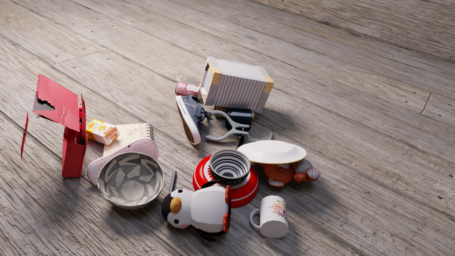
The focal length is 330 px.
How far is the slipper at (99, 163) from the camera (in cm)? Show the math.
Edges: (87, 175), (157, 146)
Physical size parallel to the image plane ~ 23.2 cm
Apparent size = sqrt((157 - 87)**2 + (175 - 146)**2) = 76 px
Distance = focal length * physical size / apparent size = 330 * 23.2 / 76 = 100.7 cm
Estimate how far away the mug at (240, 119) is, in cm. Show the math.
Edges: (225, 120), (252, 120)
Physical size parallel to the image plane ~ 10.4 cm
Apparent size = 252 - 225 = 27 px
Distance = focal length * physical size / apparent size = 330 * 10.4 / 27 = 127.1 cm
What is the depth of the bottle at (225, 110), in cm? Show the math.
Edges: (213, 109), (254, 113)
Physical size parallel to the image plane ~ 17.0 cm
Apparent size = sqrt((254 - 213)**2 + (113 - 109)**2) = 41 px
Distance = focal length * physical size / apparent size = 330 * 17.0 / 41 = 136.8 cm
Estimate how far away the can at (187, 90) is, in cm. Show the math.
Edges: (175, 88), (199, 92)
Physical size parallel to the image plane ~ 11.1 cm
Apparent size = sqrt((199 - 175)**2 + (92 - 88)**2) = 24 px
Distance = focal length * physical size / apparent size = 330 * 11.1 / 24 = 152.6 cm
